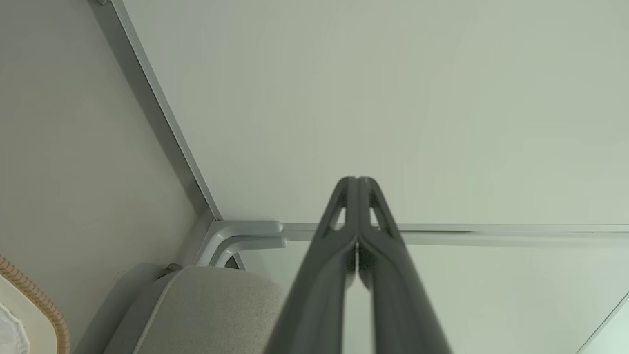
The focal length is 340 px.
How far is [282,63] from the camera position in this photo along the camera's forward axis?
2.106ft

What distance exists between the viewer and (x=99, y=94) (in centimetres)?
69.3

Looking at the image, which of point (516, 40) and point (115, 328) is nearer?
point (516, 40)

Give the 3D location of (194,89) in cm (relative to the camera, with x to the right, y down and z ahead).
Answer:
(-23.6, -17.3, 69.9)

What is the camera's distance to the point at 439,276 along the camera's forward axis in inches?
35.06

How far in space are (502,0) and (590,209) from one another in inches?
20.81

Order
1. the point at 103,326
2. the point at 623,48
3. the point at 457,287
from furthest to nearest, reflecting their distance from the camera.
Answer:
the point at 457,287 > the point at 103,326 > the point at 623,48

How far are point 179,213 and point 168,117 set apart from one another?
274 millimetres

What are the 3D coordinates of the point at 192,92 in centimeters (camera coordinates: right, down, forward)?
(-24.1, -16.7, 70.3)

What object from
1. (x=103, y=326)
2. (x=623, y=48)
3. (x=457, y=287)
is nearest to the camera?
(x=623, y=48)

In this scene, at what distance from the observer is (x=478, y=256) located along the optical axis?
0.827 metres

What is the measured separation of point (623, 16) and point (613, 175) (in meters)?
0.333

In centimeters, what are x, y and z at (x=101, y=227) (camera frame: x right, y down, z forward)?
(-40.1, 9.7, 66.2)

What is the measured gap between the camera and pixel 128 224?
730mm

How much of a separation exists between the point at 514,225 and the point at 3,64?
100.9 centimetres

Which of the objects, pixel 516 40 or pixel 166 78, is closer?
pixel 516 40

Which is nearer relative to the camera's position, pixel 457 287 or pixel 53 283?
pixel 53 283

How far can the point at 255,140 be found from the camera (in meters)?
0.744

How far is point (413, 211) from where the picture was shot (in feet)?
2.587

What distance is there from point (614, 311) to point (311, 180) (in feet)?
3.151

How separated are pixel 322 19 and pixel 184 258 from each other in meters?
0.672

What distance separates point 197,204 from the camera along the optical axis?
3.143 feet

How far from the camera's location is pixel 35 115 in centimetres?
56.0
